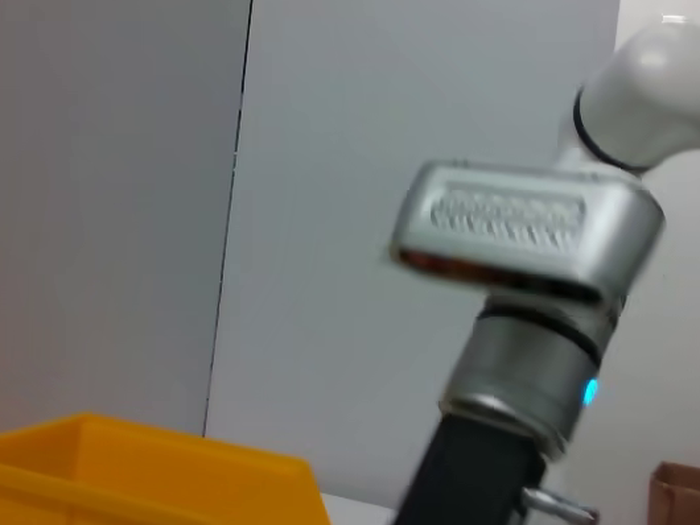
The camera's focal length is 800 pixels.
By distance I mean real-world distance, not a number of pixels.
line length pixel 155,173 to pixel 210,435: 0.34 meters
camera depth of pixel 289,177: 0.92 meters
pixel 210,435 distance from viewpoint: 0.95 meters
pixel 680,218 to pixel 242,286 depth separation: 1.43 meters
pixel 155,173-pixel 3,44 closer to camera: pixel 3,44
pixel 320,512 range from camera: 0.53 meters
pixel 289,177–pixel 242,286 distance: 0.14 meters
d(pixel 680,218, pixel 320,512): 2.09 meters
